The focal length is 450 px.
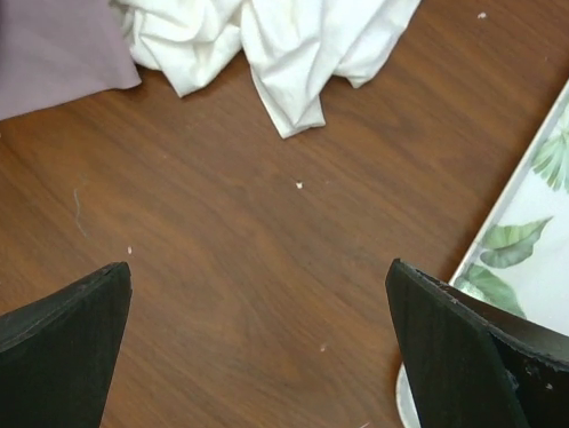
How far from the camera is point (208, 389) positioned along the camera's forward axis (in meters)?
0.326

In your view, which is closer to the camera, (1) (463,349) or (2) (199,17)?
(1) (463,349)

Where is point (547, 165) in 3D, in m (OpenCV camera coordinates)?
(0.189, -0.035, 0.331)

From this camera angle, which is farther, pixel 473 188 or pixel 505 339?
pixel 473 188

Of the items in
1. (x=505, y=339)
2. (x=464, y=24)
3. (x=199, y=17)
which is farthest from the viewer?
(x=464, y=24)

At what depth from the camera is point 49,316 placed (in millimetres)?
93

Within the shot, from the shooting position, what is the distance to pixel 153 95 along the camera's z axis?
35.8 centimetres

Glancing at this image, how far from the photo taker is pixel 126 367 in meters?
0.330

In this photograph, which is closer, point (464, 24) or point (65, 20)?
point (65, 20)

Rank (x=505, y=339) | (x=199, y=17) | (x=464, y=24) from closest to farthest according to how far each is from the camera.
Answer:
(x=505, y=339) < (x=199, y=17) < (x=464, y=24)

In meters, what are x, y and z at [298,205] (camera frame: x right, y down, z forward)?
(0.010, -0.006, 0.341)

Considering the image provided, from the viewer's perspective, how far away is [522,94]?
34.5cm

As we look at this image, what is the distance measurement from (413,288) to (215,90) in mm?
274

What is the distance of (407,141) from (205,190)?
158 millimetres

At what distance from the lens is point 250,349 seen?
32.9 centimetres

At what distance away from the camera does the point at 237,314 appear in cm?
33.2

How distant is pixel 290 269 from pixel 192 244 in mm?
77

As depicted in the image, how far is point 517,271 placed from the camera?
1.057ft

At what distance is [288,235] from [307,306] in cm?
5.4

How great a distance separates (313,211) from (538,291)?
167 millimetres

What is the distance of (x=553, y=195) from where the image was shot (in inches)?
12.90

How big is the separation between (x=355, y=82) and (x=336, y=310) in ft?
0.562

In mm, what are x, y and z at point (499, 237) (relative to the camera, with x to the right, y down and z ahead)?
(153, 17, 326)
